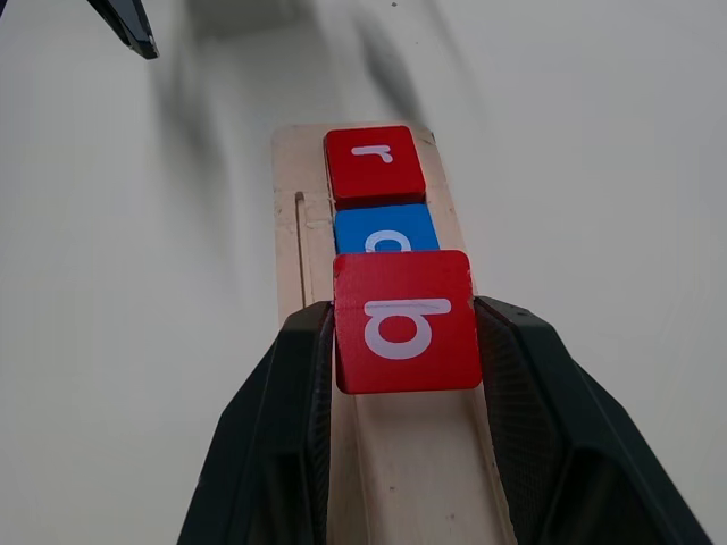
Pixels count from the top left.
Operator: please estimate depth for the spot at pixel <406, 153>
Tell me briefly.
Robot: Estimated at 15.6 cm.
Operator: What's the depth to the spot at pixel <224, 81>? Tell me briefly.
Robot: About 18.7 cm from the camera.
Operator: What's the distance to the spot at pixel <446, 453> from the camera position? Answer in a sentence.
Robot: It's 11.6 cm away.
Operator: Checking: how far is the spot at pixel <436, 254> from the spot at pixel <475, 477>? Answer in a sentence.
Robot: I get 5.8 cm.
